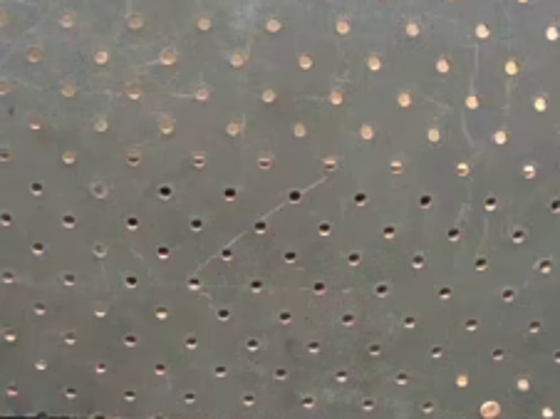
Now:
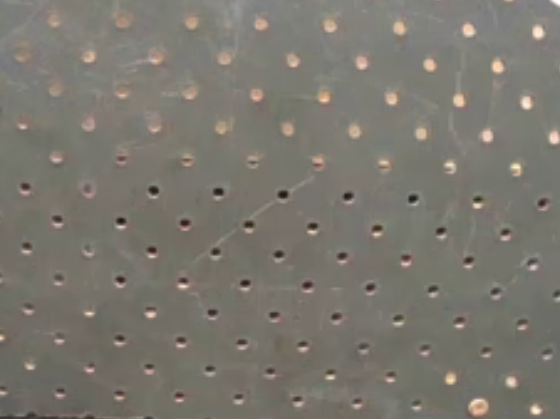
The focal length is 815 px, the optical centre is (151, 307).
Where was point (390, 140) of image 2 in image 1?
[402, 141]
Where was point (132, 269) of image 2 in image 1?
[143, 269]
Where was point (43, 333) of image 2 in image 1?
[53, 333]
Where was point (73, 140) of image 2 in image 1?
[85, 140]
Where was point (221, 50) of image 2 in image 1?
[234, 52]
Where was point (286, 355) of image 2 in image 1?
[296, 357]
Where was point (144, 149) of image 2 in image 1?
[156, 150]
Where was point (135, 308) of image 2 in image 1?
[145, 309]
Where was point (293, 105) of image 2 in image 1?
[305, 106]
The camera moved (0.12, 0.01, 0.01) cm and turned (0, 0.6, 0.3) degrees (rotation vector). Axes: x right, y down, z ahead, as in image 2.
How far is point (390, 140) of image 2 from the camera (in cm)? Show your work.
Match in image 1: (402, 141)
Lens distortion: small
Corrected for the turn = (402, 141) rotated by (0, -0.6, -0.3) degrees = (392, 140)
Parallax in x = 392 - 390 = 2 px, too small to triangulate
Depth by eye ≈ 31.5 cm
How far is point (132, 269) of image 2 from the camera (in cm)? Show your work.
Match in image 1: (143, 269)
Lens distortion: small
Corrected for the turn = (143, 269) rotated by (0, -0.6, -0.3) degrees = (134, 269)
Parallax in x = 134 - 132 = 2 px, too small to triangulate
Depth by eye ≈ 33.7 cm
